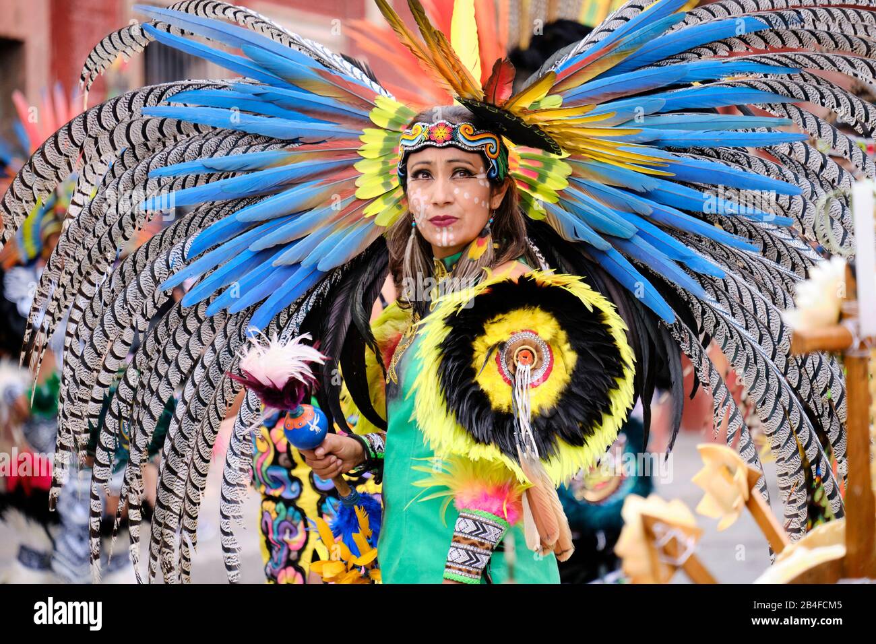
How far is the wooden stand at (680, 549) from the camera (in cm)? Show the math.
Endpoints: (642, 516), (718, 582)
Actual size ≈ 16.6 cm
Apparent size = √((718 − 642)² + (582 − 516)²) = 101 px
Focal length ≈ 960 px
Depth = focal length × actual size ÷ apparent size = 960 × 16.6 ÷ 101 = 157.8 cm
